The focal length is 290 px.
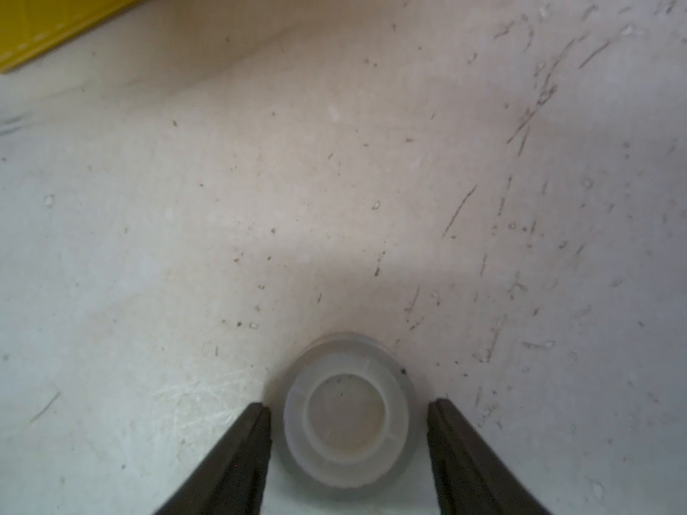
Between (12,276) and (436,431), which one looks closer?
(436,431)

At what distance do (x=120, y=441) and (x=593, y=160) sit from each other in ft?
0.61

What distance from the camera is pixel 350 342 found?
99mm

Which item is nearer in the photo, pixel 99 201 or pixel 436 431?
pixel 436 431

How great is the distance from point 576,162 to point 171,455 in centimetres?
16.8

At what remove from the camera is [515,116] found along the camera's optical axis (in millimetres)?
99

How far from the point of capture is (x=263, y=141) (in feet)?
0.33

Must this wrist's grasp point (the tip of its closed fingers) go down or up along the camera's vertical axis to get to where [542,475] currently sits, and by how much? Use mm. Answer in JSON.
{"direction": "down", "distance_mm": 20}

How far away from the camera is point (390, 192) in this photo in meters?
0.10

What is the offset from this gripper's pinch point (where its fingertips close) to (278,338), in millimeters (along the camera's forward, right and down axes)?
(4, -24, -23)

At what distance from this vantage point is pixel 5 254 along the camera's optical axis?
4.06 inches

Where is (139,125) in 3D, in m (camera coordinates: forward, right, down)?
(0.102, -0.072, -0.044)

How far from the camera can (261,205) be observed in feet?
0.33

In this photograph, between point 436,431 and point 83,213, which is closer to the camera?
point 436,431

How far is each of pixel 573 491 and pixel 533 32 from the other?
0.15 metres

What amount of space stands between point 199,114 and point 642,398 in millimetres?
177

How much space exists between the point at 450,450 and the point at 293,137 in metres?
0.10

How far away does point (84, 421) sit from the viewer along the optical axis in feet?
0.33

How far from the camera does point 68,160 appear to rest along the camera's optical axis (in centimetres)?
10.3

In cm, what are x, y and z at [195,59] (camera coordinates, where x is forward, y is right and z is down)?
(10.2, -5.2, -6.5)

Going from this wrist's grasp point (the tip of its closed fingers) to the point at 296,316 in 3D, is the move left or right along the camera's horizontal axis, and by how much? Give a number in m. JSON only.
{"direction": "left", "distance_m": 0.018}

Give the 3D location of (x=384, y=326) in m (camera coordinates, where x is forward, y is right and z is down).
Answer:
(0.100, 0.014, 0.022)

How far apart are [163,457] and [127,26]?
14.1 cm

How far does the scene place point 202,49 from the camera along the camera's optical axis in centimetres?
10.2

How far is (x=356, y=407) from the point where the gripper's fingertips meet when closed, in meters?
0.005
